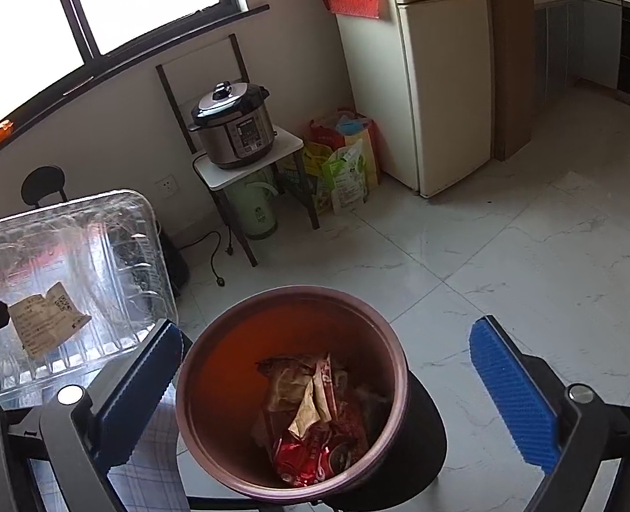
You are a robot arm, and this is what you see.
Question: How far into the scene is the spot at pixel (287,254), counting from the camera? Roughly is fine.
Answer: ~154 cm

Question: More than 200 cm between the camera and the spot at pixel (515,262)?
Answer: no

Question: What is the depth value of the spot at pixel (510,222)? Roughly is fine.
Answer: ~134 cm

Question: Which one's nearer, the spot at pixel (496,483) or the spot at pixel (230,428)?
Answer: the spot at pixel (230,428)

